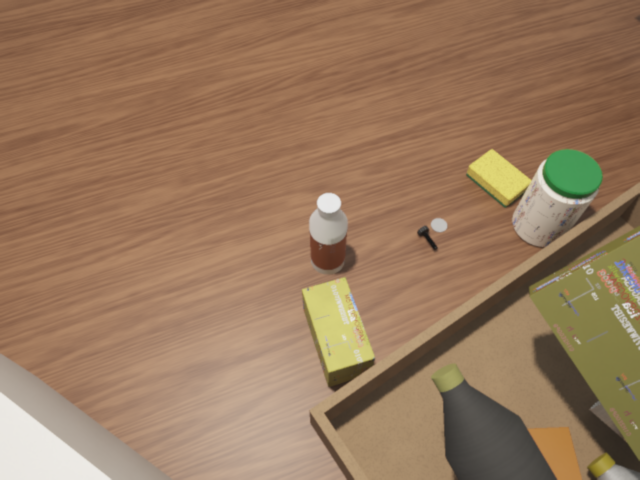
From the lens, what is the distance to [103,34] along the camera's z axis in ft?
3.62

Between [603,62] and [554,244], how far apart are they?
0.50 m

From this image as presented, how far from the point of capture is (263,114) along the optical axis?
996 mm

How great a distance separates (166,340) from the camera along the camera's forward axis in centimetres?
78.2

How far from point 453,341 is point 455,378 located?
8.71 inches

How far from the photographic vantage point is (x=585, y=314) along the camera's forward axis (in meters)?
0.59

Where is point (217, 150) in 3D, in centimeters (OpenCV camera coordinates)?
(-17.8, -15.5, 95.4)

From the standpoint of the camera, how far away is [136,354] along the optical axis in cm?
77.1

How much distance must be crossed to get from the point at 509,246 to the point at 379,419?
1.117ft

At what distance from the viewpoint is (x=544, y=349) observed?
2.529 ft

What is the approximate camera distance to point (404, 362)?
0.72 metres

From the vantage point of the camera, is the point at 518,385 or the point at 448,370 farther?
the point at 518,385

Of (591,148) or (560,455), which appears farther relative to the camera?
(591,148)

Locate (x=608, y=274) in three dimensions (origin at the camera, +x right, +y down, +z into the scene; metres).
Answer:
(0.303, 0.036, 0.578)

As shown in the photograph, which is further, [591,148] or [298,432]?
[591,148]

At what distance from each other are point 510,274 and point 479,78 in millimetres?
459

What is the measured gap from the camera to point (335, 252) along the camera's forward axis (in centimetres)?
77.7
